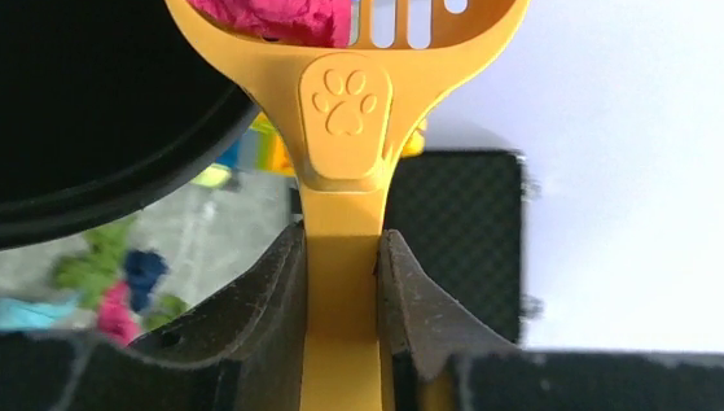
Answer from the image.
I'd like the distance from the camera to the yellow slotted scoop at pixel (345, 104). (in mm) 118 mm from the camera.
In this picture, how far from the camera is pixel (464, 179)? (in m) Roughly 0.813 m.
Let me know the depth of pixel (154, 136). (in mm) I'd say 150 mm.
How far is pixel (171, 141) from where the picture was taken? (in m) Roughly 0.147 m from the viewpoint.
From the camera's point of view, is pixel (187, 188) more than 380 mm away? yes
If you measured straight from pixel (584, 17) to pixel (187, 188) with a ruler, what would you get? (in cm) That's roughly 57.4 cm.
